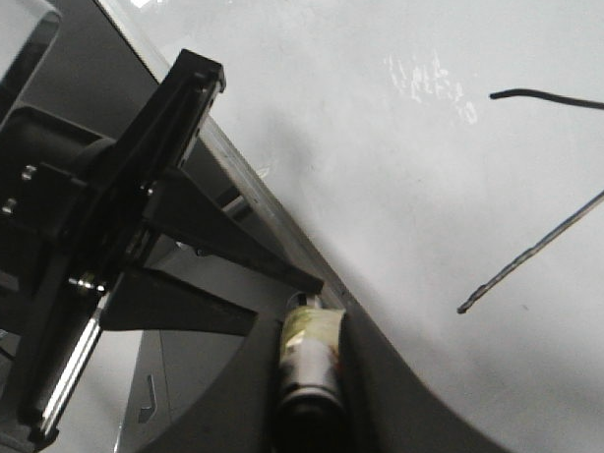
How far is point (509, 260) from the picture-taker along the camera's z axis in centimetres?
20.4

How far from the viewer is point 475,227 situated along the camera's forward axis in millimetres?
215

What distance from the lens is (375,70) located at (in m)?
0.25

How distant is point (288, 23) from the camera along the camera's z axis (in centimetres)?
30.6

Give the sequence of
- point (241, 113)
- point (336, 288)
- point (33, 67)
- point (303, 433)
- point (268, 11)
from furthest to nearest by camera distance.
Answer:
point (241, 113) → point (268, 11) → point (336, 288) → point (33, 67) → point (303, 433)

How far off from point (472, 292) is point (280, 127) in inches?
6.49

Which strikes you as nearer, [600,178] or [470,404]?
[600,178]

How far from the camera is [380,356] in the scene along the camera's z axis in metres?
0.09

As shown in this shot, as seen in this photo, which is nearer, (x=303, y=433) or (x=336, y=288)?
(x=303, y=433)

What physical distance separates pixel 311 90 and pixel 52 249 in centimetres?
17.8

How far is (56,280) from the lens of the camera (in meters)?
0.17

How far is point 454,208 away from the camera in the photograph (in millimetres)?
222

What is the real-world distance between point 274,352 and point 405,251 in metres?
0.16

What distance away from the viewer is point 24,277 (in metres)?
0.17

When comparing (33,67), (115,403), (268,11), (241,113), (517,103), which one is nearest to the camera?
(33,67)

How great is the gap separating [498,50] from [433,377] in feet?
0.50

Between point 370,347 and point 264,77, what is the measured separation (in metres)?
0.27

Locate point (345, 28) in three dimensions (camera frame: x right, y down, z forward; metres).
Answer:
(0.025, -0.111, 0.268)

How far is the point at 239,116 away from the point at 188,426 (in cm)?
30.7

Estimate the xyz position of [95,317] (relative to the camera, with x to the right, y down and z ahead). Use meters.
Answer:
(-0.076, 0.034, 0.181)

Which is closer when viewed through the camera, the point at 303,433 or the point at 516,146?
the point at 303,433

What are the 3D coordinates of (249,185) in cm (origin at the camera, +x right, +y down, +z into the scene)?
(-3.7, -2.9, 34.1)

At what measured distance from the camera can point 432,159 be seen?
0.23 metres
